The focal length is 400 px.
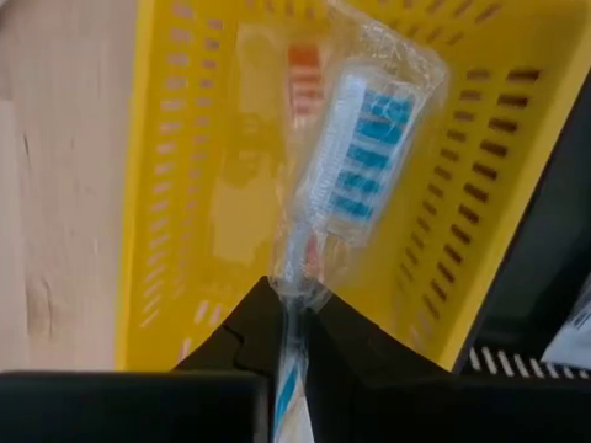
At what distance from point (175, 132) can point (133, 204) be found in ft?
0.095

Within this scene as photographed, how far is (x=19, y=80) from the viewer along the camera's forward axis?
0.550 feet

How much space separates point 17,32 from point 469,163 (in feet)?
0.620

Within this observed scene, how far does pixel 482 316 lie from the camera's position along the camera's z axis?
128mm

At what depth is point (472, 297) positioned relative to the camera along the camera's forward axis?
12.4 cm

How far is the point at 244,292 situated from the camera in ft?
0.630

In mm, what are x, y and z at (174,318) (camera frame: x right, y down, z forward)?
(-52, 42, 168)

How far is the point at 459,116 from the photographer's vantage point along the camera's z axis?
0.149m

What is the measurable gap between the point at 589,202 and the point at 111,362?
9.49 inches

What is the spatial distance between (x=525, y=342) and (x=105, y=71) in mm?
219

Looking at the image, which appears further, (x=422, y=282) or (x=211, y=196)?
(x=211, y=196)

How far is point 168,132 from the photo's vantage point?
12.7 cm

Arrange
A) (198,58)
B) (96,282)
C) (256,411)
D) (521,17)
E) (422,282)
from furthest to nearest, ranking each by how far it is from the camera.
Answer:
(96,282) → (422,282) → (198,58) → (521,17) → (256,411)

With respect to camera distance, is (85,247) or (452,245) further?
(85,247)

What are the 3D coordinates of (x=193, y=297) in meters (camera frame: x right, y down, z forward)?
(-0.048, 0.036, 0.185)

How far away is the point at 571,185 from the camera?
0.166m

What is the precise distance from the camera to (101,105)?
169mm

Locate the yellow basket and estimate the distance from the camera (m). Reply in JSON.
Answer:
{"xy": [150, 185], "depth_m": 0.126}
